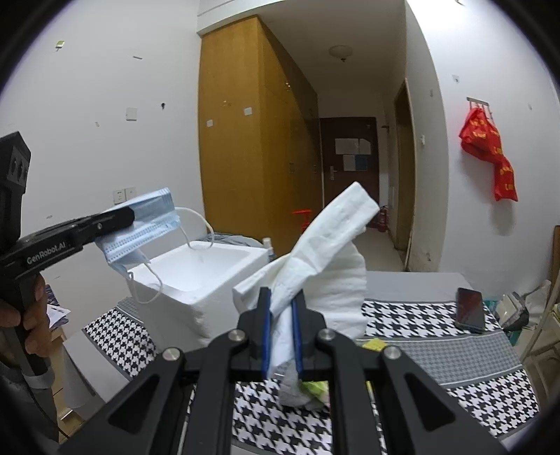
[request] the white tissue at (325,252) further from lens than point (234,229)
(yes/no)
[reply] no
[request] Need depth of point (329,88) from the camera. Tell me briefly.
[reply] Point (329,88) is at a depth of 309 cm.
[request] How far off is point (359,70) from whoever took this picture? Tell me briefly.
[reply] The scene depth at point (359,70) is 225 cm.
[request] Say which is more distant from the camera: point (133,363) or point (419,265). Use a full sentence.
[reply] When point (133,363) and point (419,265) are compared by camera distance, the farther is point (419,265).
[request] For this image, determine the depth of point (428,275). Tell me briefly.
[reply] The camera sees point (428,275) at a depth of 50 cm.
[request] Is point (191,119) more distant from the camera than 400 cm? (yes/no)
[reply] no
[request] How distant is point (234,229) from the white tissue at (325,252)? Use a full sentence.
[reply] Measured point to point, the white tissue at (325,252) and point (234,229) are 167 cm apart.
